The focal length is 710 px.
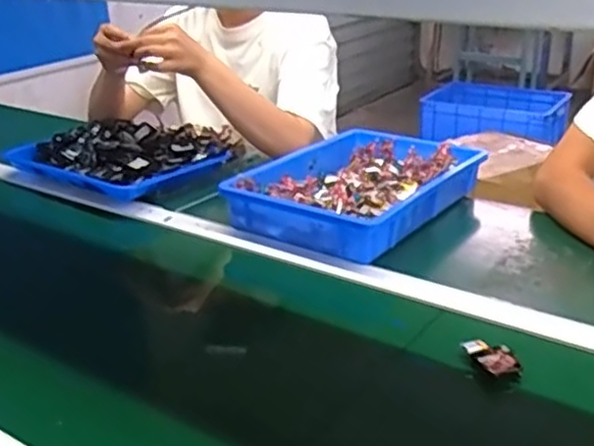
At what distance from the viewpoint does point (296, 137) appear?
1166mm

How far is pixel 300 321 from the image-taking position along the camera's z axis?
4.600ft

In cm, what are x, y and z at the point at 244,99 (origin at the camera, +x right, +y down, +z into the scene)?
(-8.1, -19.2, 110.9)

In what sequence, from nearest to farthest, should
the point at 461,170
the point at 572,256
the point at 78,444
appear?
the point at 78,444
the point at 572,256
the point at 461,170

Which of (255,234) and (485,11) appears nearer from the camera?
(485,11)

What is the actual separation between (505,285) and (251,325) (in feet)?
2.247

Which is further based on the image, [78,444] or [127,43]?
[127,43]

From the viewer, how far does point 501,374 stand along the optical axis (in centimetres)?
65.0

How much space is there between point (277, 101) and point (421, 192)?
0.382 meters

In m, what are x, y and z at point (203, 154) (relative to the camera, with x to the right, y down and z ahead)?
(-0.146, -0.107, 1.115)

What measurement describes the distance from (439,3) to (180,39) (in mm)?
816

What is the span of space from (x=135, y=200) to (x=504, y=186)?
143.5 cm

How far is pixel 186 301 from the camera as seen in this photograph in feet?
3.818

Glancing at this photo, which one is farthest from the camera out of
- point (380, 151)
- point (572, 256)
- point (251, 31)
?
point (251, 31)

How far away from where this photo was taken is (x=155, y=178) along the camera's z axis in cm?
103.9

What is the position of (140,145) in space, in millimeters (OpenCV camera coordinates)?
(-251, -124, 1141)

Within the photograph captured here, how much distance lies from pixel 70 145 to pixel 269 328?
0.524 metres

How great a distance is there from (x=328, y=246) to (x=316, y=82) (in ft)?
1.419

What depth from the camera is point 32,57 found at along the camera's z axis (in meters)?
2.320

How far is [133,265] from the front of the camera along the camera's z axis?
3.913ft

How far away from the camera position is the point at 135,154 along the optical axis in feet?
3.540

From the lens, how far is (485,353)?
2.225ft

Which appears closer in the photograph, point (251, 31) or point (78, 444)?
point (78, 444)
